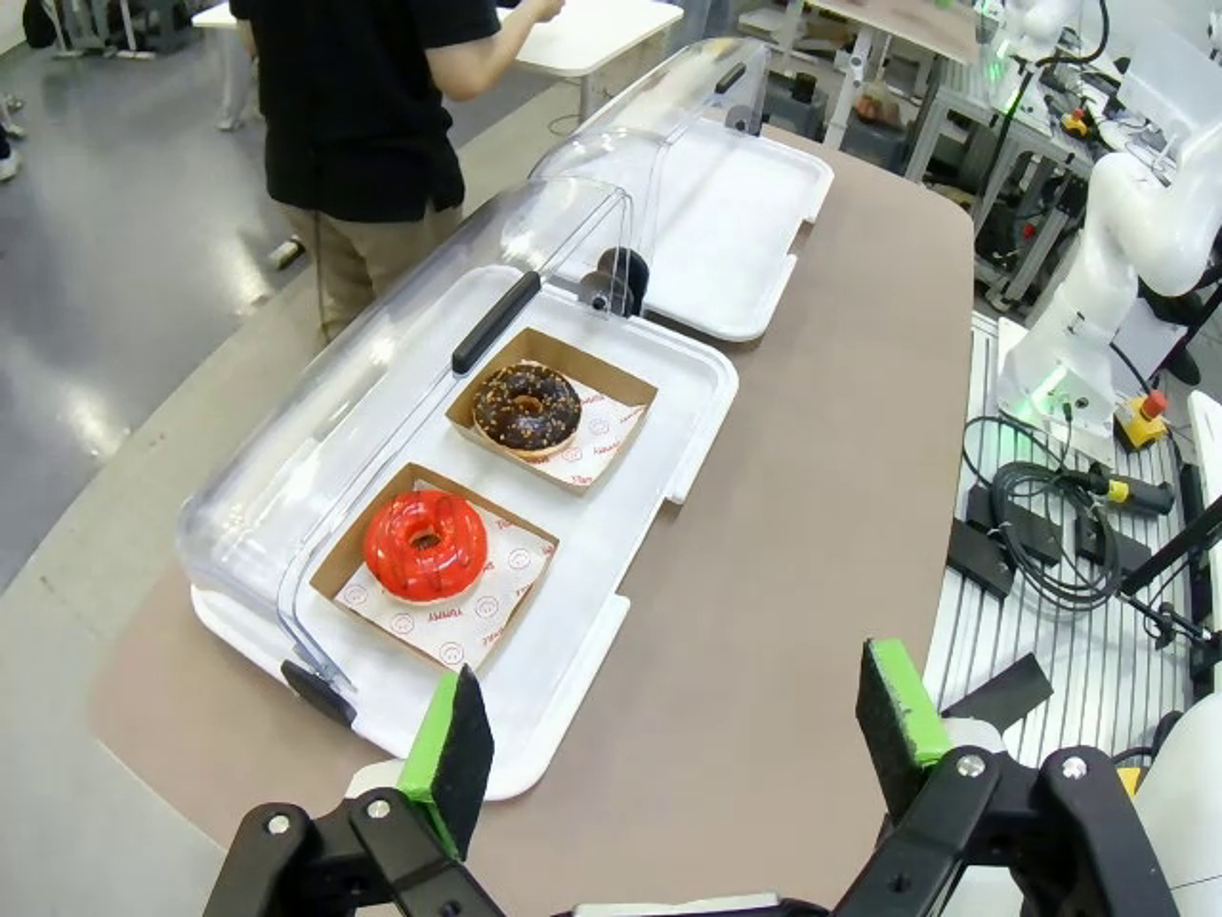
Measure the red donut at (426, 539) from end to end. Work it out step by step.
Actual span ≈ 9.1 cm
Edge pixels: (365, 547), (485, 547)
Apparent span = 485 - 365 = 120 px
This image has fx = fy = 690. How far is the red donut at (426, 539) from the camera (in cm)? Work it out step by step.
Distance from the camera = focal length × actual span / apparent span = 690 × 9.1 / 120 = 52.3 cm
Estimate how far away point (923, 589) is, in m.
0.569
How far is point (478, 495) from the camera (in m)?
0.532
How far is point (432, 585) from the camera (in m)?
0.483
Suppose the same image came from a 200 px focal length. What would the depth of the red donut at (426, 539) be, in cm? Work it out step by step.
Distance from the camera = focal length × actual span / apparent span = 200 × 9.1 / 120 = 15.2 cm
